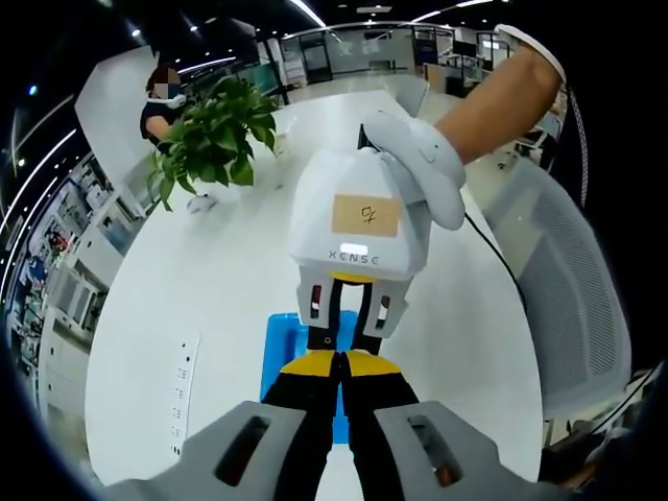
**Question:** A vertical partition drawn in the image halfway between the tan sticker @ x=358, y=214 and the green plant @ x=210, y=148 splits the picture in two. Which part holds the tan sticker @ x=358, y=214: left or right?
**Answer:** right

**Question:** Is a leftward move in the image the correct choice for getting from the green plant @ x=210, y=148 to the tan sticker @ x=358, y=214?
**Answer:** no

